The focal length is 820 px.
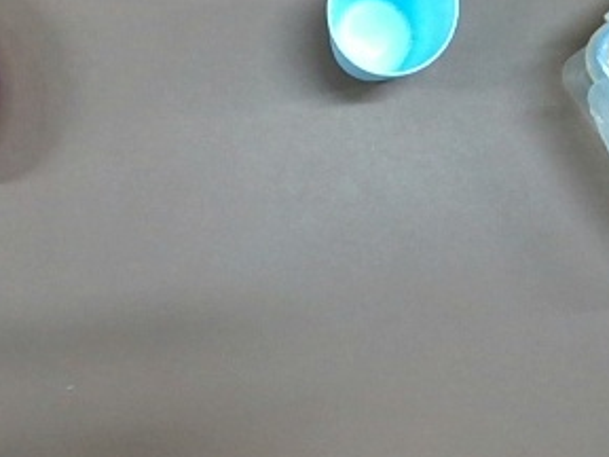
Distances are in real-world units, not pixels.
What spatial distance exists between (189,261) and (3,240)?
0.132 meters

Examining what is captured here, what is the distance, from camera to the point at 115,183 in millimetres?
566

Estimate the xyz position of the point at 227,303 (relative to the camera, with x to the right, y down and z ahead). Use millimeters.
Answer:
(-55, 53, 572)

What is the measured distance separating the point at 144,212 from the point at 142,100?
3.00 inches

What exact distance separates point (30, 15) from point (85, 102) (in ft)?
0.224

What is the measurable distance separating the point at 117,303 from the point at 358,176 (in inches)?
7.47

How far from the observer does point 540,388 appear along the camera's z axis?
0.587 m

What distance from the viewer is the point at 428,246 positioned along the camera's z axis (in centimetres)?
58.0

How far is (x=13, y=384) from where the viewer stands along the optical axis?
0.564 meters

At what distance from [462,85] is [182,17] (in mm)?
195

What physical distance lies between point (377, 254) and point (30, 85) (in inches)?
10.46

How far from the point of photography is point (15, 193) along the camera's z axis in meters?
0.562

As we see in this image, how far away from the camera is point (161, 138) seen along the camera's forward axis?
56.8cm

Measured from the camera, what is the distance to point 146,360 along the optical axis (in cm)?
56.9

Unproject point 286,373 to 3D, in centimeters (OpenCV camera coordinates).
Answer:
(-1.3, 10.3, 57.6)

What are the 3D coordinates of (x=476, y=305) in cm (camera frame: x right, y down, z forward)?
(12.0, 5.5, 58.3)

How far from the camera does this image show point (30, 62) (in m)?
0.561

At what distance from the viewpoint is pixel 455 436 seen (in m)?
0.584
